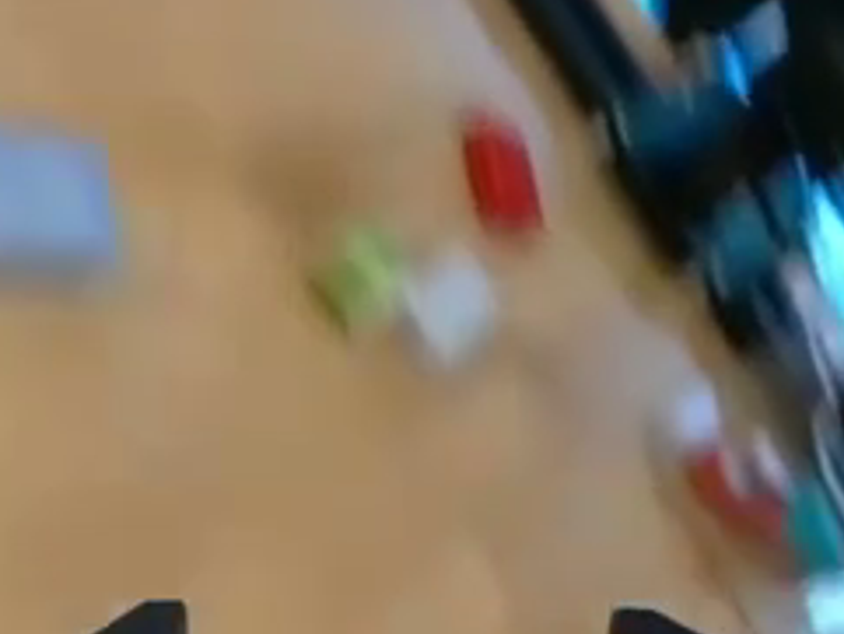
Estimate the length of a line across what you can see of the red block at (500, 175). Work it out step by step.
Real size ≈ 6.6 cm
Edge pixels: (485, 115), (515, 234)
Size in pixels = sqrt((515 - 485)^2 + (234 - 115)^2) = 123 px
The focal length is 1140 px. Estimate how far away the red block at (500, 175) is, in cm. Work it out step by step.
Distance from the camera = focal length * real size / size in pixels = 1140 * 6.6 / 123 = 61.2 cm
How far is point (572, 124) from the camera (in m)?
0.69
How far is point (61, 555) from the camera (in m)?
0.36
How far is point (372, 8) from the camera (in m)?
0.60
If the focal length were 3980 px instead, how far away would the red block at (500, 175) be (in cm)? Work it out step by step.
Distance from the camera = focal length * real size / size in pixels = 3980 * 6.6 / 123 = 213.6 cm
